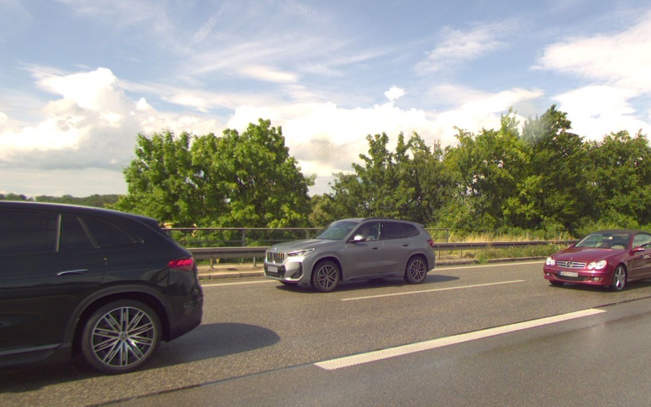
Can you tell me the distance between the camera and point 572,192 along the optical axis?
35.2 m

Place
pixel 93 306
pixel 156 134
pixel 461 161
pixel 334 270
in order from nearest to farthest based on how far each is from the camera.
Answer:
1. pixel 93 306
2. pixel 334 270
3. pixel 156 134
4. pixel 461 161

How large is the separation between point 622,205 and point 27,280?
43126mm

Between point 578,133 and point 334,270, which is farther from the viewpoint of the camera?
point 578,133

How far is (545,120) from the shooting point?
97.8 feet

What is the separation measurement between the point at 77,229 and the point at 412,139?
81.7 feet

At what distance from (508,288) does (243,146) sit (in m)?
13.9

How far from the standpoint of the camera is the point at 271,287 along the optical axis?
1134cm

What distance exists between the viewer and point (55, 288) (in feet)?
15.8

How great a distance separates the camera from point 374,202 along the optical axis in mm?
26249

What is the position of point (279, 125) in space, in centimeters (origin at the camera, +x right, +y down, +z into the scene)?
(-211, -355, 2417)

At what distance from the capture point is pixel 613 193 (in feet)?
129

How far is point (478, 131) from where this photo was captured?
30.6 m

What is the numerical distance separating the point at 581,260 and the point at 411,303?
15.7 ft

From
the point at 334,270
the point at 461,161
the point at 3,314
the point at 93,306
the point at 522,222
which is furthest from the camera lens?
the point at 522,222

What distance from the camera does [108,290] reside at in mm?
5043

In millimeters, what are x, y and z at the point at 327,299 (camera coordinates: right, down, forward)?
(51, 1793, 9596)

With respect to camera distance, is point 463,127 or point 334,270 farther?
point 463,127

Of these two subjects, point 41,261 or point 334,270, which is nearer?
point 41,261

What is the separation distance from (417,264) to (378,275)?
3.81 feet

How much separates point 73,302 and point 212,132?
758 inches

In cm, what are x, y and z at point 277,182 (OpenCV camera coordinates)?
(-209, -91, 2255)

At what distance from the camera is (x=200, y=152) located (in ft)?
70.1
